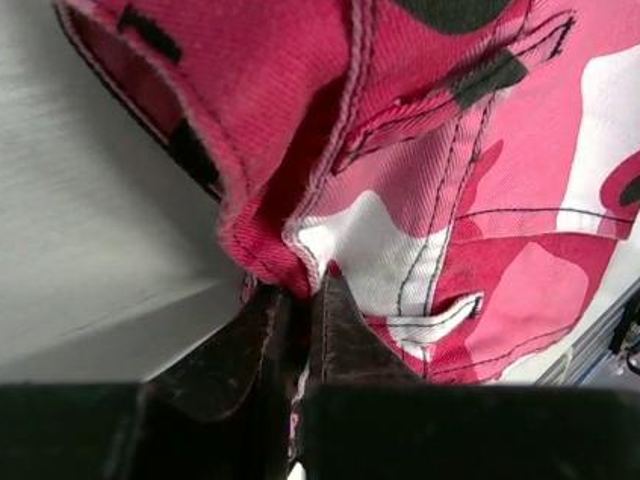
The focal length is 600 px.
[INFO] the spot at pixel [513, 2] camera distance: 8.8 centimeters
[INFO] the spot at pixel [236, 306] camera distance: 14.8 centimeters
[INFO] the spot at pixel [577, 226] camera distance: 19.1 centimeters
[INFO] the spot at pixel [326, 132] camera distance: 8.7 centimeters
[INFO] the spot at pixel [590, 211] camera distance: 19.2 centimeters
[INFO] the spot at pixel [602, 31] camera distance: 14.1 centimeters
